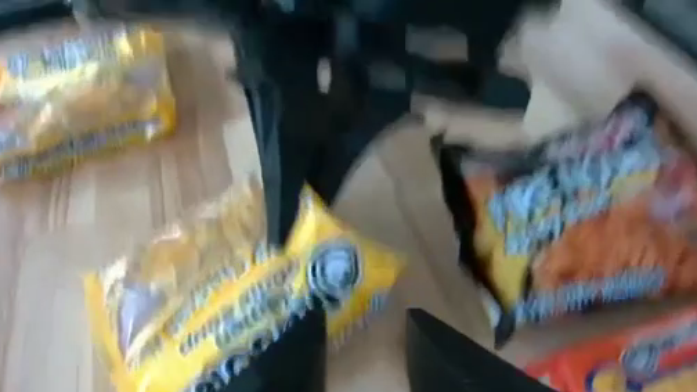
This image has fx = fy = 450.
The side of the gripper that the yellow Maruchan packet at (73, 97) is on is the left.
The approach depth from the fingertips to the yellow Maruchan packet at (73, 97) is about 8.5 in.
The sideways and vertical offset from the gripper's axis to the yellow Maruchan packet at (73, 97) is 7.1 in to the left and 2.0 in up.
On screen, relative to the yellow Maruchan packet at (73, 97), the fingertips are lower.
